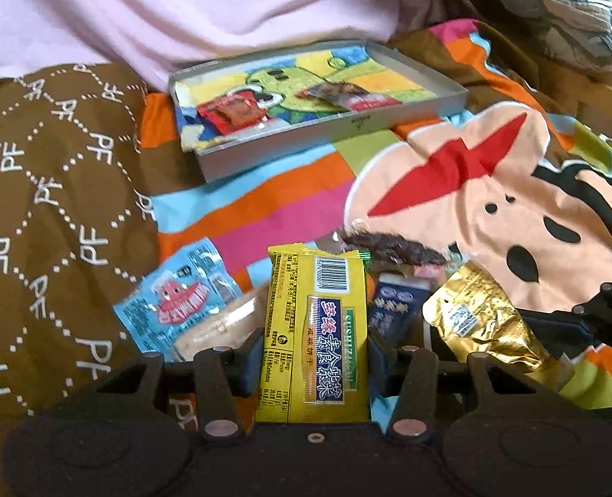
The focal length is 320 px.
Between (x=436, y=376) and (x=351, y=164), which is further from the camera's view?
(x=351, y=164)

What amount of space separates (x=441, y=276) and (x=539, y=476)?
0.690 feet

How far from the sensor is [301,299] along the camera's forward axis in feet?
0.500

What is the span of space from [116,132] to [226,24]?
257 mm

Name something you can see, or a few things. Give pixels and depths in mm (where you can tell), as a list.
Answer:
- dark blue packet [390,306]: 233 mm
- light blue packet [179,302]: 212 mm
- clear-wrapped rice bar [218,332]
- dark wrapped snack [390,250]: 247 mm
- grey tray [347,123]: 306 mm
- yellow biscuit packet [315,327]: 143 mm

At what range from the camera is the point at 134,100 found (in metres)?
0.316

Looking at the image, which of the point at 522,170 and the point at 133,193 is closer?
the point at 133,193

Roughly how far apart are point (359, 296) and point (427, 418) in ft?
0.320

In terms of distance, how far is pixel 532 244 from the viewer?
248 mm

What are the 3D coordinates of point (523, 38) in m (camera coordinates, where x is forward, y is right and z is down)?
(0.374, 0.375, -0.373)

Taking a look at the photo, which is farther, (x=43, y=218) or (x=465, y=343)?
(x=43, y=218)

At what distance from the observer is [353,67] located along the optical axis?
1.509 ft

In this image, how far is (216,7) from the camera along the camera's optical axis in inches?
14.52

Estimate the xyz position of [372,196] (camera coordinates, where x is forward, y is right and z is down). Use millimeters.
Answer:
(291, 61, -48)

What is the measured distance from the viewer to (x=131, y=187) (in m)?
0.259

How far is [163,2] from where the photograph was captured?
326 mm

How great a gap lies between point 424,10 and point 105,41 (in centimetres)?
56.1

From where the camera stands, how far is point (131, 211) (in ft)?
0.820
